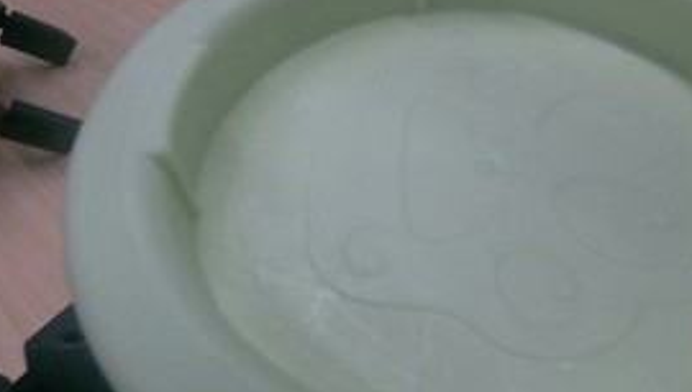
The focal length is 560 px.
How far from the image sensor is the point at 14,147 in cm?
37.2

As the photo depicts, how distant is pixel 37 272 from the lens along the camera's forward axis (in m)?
0.305

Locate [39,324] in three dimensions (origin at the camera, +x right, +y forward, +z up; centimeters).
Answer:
(-14.8, 28.5, -6.3)

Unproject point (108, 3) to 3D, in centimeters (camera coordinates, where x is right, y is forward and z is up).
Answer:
(-18.8, 47.1, 15.4)

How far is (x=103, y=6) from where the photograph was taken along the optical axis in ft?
1.542

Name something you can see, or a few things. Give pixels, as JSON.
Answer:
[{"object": "green lid", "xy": [501, 213]}]

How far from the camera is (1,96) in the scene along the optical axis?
404 mm

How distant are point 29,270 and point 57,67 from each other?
0.582ft

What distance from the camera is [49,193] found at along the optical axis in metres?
0.342

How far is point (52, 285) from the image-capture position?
0.980 ft

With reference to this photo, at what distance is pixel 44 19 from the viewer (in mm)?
465

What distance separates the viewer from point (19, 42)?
1.311 ft
